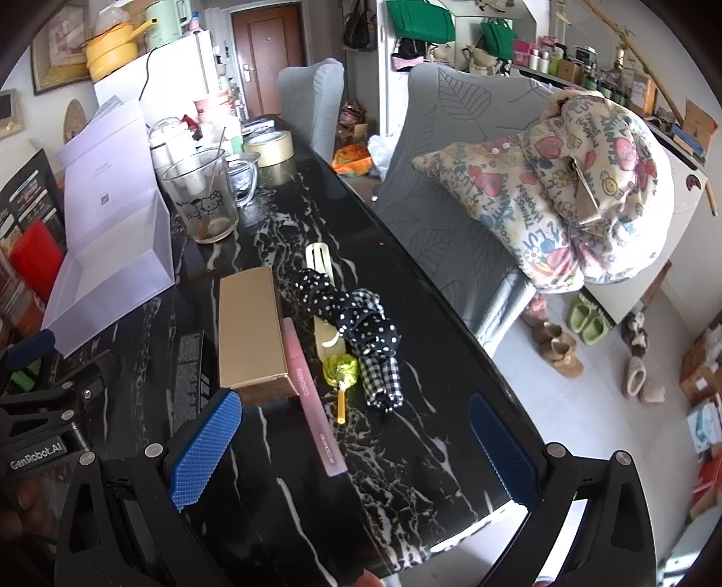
What distance separates the cream clip at pixel <328, 340> from the pink tube at pixel <312, 401>? Report lengths in centimetres. Return JSON. -> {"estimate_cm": 4.5}
Check whether the distance from the camera to the pink tube at pixel <312, 401> is below 12 cm. Return JSON. -> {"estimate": false}
What's nearer the camera in this picture, the yellow-green lollipop at pixel <341, 370> or the surface at <579, 268>? Return JSON. -> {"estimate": "yellow-green lollipop at pixel <341, 370>"}
How far is the surface at <122, 356> from the yellow-green lollipop at pixel <341, 370>? Report lengths in centimetres. Return JSON. -> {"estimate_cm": 25.3}
